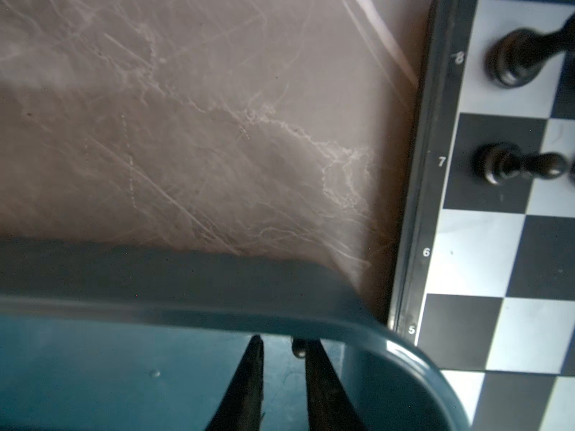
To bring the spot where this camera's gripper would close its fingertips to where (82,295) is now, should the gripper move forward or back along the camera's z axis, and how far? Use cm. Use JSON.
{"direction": "back", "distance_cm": 3.8}

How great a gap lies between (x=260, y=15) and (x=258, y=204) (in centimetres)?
7.7

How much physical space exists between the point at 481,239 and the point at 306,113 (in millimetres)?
91

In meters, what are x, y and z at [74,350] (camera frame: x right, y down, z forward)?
(-0.115, 0.068, 0.131)

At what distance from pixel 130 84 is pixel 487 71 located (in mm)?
146

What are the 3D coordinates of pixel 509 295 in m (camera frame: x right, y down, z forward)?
(0.099, 0.033, 0.109)

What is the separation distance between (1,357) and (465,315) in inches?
9.43

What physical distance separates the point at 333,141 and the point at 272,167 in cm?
3.1

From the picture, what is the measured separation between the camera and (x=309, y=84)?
0.108 metres

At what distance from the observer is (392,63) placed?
0.350 ft

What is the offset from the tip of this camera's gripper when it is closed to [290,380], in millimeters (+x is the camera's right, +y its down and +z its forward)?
(4, 38, 43)

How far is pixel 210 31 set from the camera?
10.3cm

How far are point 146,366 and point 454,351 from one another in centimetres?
15.8

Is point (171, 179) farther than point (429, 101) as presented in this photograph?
Yes

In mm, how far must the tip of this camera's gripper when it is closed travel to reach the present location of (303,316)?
46

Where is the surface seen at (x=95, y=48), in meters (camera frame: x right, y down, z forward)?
(-0.084, -0.068, 0.103)

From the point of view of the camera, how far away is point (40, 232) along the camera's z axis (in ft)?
0.393

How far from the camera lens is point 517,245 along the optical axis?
0.342 feet

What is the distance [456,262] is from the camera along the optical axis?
0.105m

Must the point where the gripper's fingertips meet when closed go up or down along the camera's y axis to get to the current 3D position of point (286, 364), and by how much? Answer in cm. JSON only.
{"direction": "down", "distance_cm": 2.8}

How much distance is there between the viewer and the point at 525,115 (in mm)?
93

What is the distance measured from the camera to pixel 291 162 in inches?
4.54

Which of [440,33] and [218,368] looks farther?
[218,368]

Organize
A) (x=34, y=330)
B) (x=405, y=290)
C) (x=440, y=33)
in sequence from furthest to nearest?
(x=34, y=330)
(x=405, y=290)
(x=440, y=33)

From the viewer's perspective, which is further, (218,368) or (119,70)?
(218,368)

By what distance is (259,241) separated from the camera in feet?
0.403

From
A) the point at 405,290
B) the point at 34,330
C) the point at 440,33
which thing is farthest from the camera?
the point at 34,330
